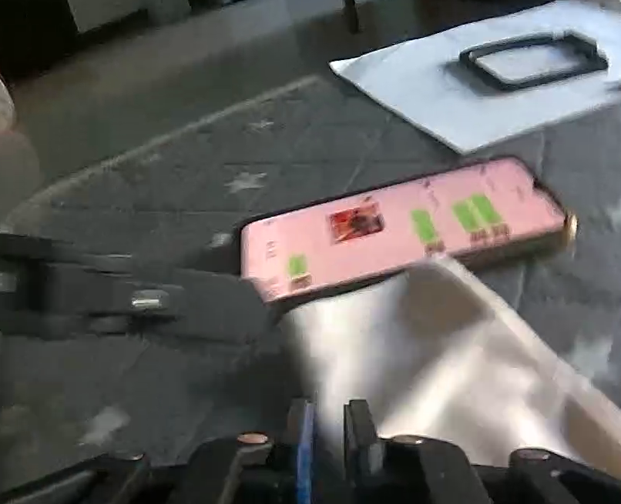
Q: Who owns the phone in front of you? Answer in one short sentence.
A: I can't tell from the photo who owns it.
Q: From where this photo was taken, how far away is point (200,71) in cm? A rough figure will do. Leave out the unit.
A: 287
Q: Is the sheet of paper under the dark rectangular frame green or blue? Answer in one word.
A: White.
Q: Which one is more distant from the lens: point (568,322) or point (374,377)?
A: point (568,322)
Q: Camera-wise, point (461,85) or the point at pixel (447,358), which is closer?
A: point at pixel (447,358)
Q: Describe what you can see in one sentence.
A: A phone with a pinkish lit screen lies on a dark grey star-patterned fabric, with a shiny silvery piece of material in front of it, a dark rectangular frame on white paper behind it, and black gripper parts at the bottom edge.
